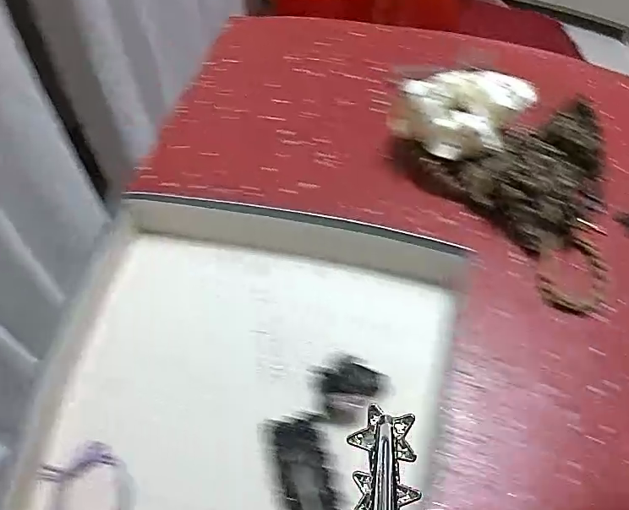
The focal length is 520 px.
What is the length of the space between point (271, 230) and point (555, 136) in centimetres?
20.0

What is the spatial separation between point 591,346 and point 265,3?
1.18 m

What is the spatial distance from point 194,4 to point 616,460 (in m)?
0.85

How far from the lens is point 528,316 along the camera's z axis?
0.28 m

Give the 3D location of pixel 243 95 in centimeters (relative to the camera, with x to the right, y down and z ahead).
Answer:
(-6.0, -13.2, 41.3)

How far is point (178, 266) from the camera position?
30.8 centimetres

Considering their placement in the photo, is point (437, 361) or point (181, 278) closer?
point (437, 361)

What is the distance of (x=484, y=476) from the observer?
0.755 feet

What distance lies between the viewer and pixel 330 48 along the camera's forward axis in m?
0.46

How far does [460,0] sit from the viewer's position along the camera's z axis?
1.00 metres

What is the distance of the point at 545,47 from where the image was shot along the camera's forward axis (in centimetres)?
91.0

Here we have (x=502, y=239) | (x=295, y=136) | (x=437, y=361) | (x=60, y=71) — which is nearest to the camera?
(x=437, y=361)

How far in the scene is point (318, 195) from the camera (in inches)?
13.42

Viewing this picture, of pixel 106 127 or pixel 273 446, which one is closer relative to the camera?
pixel 273 446

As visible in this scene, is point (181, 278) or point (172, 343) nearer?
point (172, 343)

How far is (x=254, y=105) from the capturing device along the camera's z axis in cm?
40.4

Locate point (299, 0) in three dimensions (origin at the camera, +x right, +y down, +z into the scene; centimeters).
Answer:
(-4.9, -58.9, 109.3)

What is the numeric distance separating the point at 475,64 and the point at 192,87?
0.805ft

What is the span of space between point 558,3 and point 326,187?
1619 mm

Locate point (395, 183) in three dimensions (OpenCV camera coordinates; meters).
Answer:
(0.052, -0.049, 0.347)

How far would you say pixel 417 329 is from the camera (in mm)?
278

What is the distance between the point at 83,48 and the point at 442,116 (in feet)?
1.48

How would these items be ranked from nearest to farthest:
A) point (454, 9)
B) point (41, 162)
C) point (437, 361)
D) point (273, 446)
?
point (273, 446)
point (437, 361)
point (41, 162)
point (454, 9)
